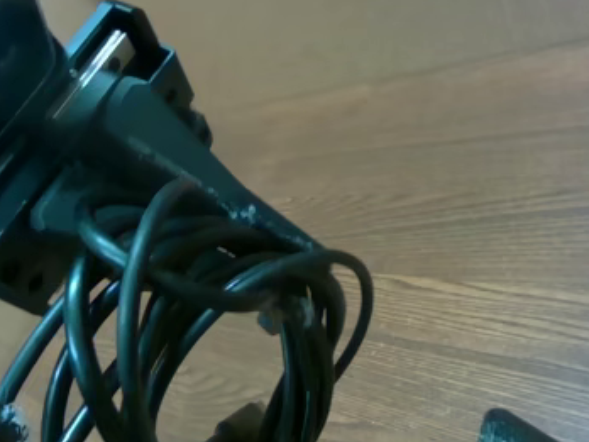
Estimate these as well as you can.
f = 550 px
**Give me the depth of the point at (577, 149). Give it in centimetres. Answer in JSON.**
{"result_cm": 59.6}

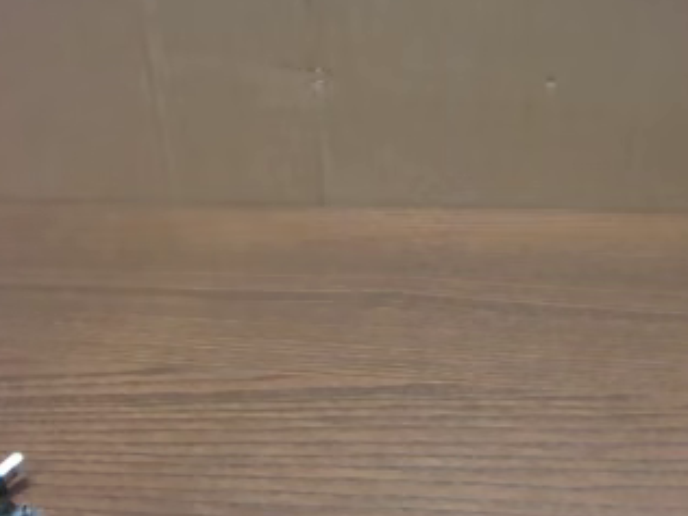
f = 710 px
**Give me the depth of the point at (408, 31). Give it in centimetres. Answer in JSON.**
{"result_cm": 56.8}

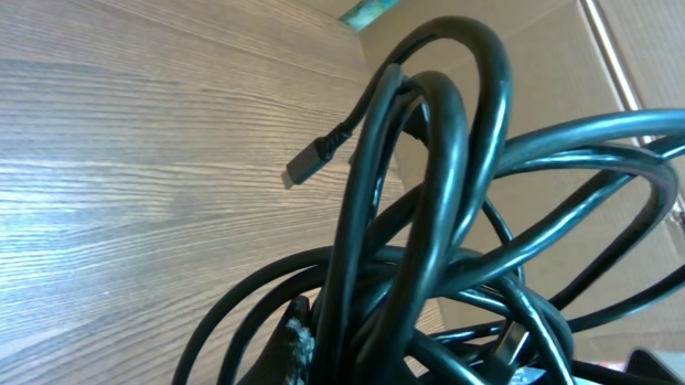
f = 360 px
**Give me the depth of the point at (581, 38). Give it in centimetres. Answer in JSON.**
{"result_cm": 59.5}

